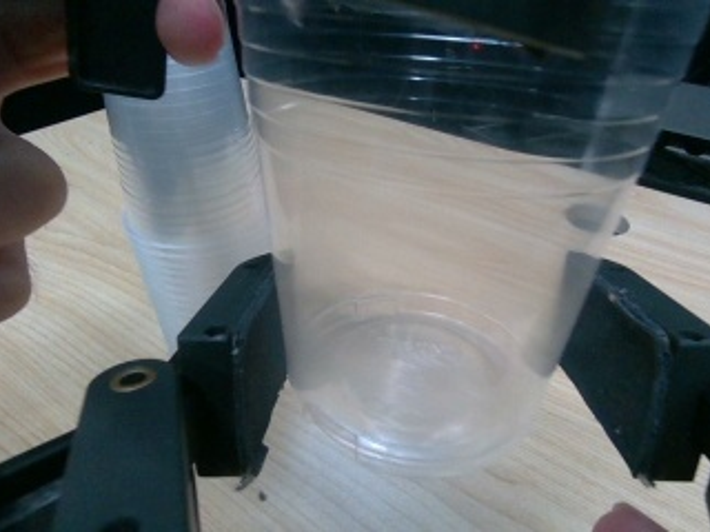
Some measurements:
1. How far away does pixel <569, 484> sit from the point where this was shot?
Relative to the camera, pixel <569, 484> sits at a depth of 217 mm.
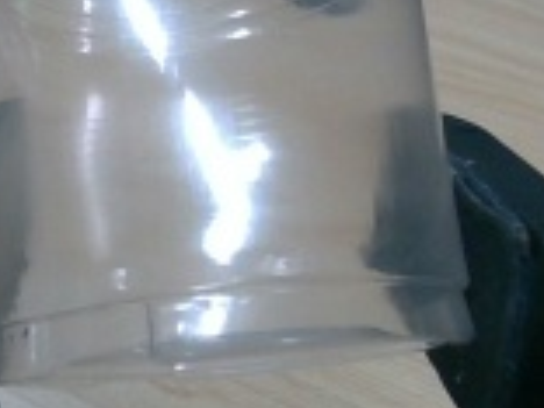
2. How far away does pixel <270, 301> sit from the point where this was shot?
Relative to the camera, pixel <270, 301> sits at a depth of 68 mm.
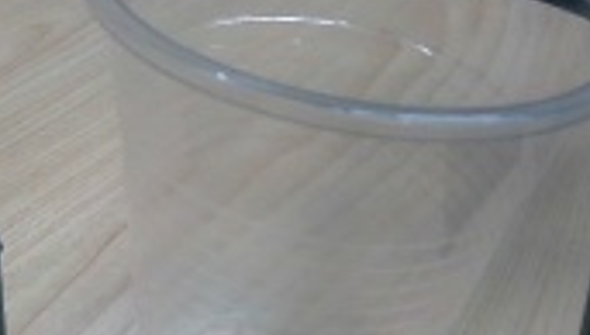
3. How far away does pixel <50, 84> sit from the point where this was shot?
Relative to the camera, pixel <50, 84> sits at a depth of 247 mm.
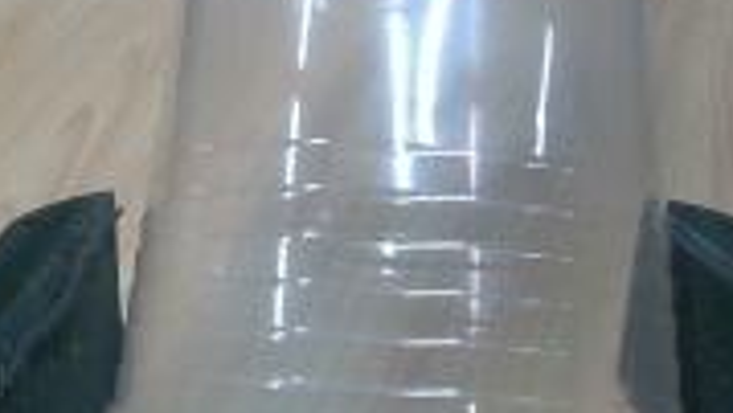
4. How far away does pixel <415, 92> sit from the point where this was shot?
Relative to the camera, pixel <415, 92> sits at a depth of 76 mm.
